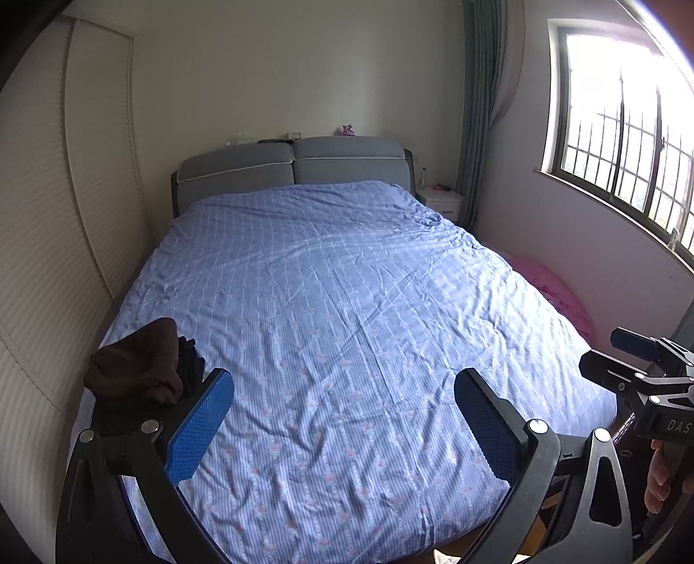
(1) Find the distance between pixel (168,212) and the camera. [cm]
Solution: 193.4 centimeters
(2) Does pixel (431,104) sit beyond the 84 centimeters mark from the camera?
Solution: yes
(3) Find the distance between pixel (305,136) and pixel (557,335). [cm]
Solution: 212.5 centimeters
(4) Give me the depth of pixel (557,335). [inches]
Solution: 27.2 inches
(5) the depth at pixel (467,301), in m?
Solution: 0.837 meters
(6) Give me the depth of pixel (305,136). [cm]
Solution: 188.1 centimeters
